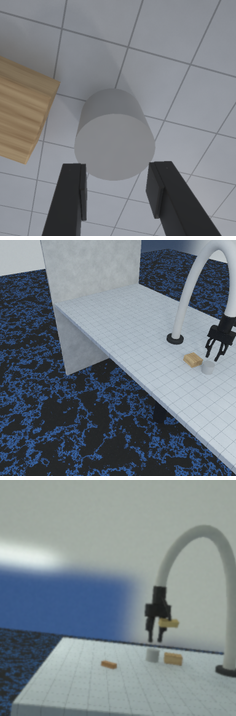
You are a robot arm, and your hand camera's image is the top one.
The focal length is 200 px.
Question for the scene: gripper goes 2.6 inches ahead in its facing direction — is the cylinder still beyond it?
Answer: No.
